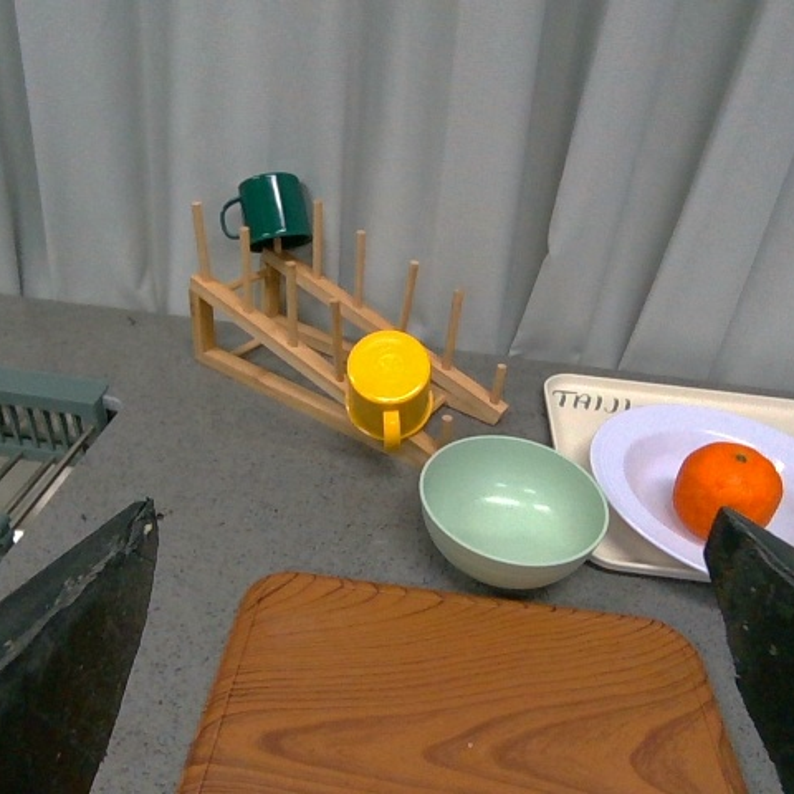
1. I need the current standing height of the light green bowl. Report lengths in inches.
~2 inches
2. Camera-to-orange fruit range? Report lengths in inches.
~20 inches
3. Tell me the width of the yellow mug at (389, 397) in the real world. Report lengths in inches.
~3 inches
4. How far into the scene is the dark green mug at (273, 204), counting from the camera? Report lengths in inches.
~27 inches
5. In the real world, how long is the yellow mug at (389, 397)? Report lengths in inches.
~4 inches
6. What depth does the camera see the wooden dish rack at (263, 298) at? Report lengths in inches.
~29 inches
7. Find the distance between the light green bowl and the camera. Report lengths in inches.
~21 inches
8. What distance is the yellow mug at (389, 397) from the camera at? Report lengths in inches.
~20 inches
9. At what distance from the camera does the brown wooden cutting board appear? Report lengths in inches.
~16 inches
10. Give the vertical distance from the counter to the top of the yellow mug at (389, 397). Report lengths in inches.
~5 inches
